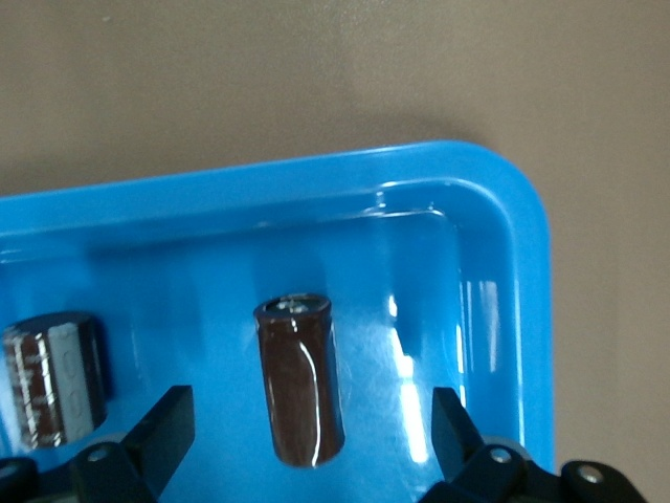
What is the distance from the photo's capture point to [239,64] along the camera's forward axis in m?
0.156

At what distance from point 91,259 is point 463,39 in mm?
173

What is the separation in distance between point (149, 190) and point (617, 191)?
0.583ft

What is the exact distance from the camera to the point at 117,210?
0.136 m

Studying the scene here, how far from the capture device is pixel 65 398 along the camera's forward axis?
0.154m

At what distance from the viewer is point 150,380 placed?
18.0 cm

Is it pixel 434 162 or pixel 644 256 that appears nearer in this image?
pixel 434 162

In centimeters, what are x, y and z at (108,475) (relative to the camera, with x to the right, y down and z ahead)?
(-5.5, 5.2, 9.6)

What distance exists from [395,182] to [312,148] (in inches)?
1.77

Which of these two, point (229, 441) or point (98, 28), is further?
point (229, 441)

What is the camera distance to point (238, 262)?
0.169 metres

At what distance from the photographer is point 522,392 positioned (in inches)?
5.74

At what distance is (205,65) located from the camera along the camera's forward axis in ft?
0.513

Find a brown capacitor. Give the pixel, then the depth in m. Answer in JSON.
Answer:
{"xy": [300, 379], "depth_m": 0.148}

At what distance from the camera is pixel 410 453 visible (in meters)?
0.185

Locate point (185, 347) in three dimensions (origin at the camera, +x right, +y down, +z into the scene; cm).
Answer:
(-6.7, 4.0, 17.7)
